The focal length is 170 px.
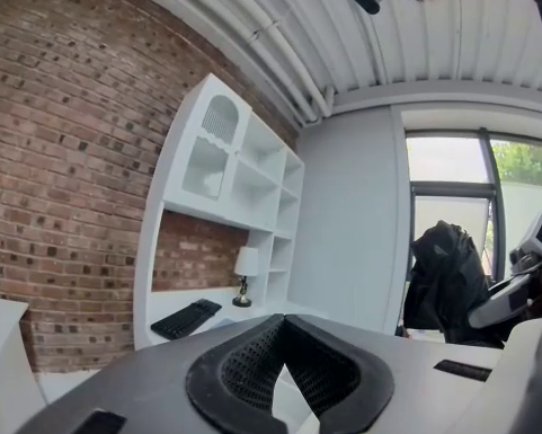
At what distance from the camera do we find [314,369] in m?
0.067

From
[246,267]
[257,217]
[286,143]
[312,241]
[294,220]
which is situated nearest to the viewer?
[246,267]

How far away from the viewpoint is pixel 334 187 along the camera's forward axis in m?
1.535

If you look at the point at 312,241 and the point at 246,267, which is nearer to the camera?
the point at 246,267

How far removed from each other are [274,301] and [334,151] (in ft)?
4.977

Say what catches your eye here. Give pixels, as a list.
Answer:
- umbrella [445, 283]

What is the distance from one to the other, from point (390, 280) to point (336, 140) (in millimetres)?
1427

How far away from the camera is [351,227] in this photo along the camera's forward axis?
1.355m

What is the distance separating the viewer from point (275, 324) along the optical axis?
9.2 centimetres

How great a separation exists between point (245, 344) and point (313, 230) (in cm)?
152.7

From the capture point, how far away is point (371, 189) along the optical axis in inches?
52.49

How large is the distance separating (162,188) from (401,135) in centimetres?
185.4

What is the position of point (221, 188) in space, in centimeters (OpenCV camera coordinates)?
(-23.1, -13.3, 78.3)

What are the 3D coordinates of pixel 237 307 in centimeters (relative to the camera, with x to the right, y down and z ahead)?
(-21.7, 56.3, 97.5)

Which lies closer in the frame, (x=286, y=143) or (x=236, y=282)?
(x=236, y=282)

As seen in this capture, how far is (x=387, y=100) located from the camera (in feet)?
4.371

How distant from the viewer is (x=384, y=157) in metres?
1.323

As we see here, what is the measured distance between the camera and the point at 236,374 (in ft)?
0.195
